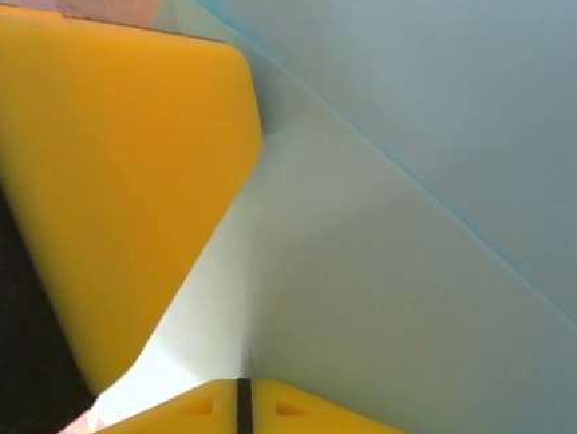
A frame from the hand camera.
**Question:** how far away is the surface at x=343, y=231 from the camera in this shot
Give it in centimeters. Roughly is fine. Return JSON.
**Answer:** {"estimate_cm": 7}

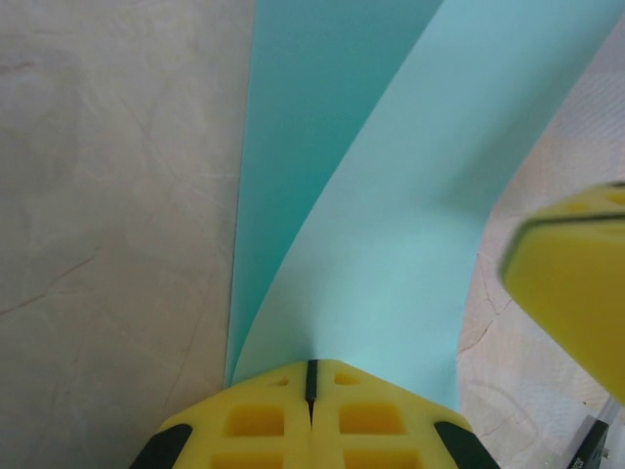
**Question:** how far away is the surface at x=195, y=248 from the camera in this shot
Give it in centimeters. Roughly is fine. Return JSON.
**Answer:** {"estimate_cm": 6}

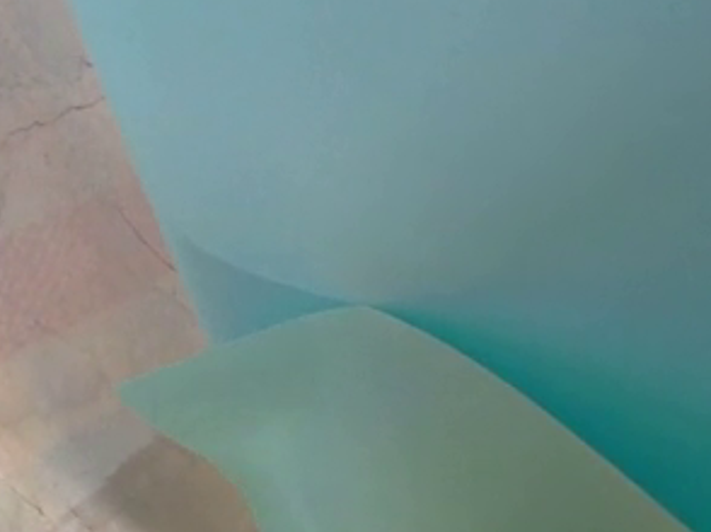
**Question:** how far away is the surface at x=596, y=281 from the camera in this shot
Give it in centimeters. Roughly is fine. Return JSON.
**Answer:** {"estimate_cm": 6}

